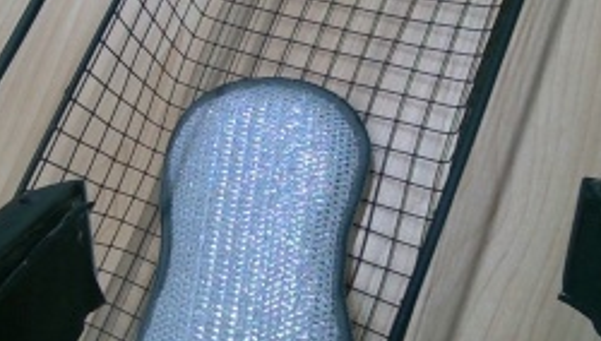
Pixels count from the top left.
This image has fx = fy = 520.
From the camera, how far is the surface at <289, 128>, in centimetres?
23.5 cm
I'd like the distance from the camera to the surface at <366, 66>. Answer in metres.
0.256 m
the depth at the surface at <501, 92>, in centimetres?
23.7 cm
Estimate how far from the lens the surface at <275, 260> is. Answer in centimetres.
21.8 cm
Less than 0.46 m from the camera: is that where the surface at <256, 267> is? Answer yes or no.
Yes
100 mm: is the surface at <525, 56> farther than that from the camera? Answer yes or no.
Yes
